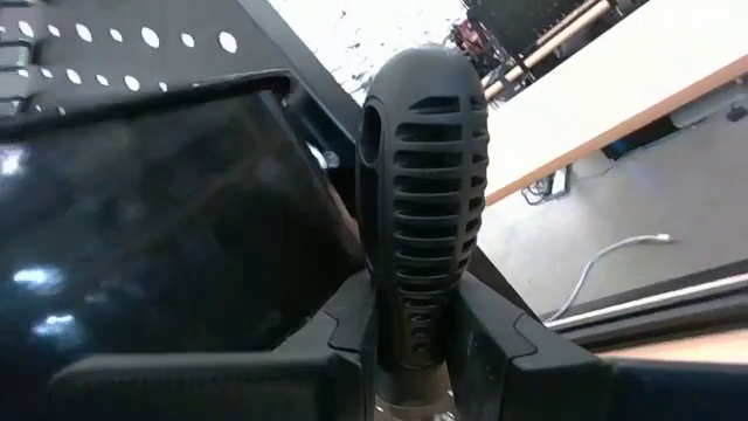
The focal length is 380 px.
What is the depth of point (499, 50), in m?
2.06
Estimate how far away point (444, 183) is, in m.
0.07
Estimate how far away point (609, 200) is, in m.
1.87
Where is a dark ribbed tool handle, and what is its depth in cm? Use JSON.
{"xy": [422, 157], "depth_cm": 7.4}
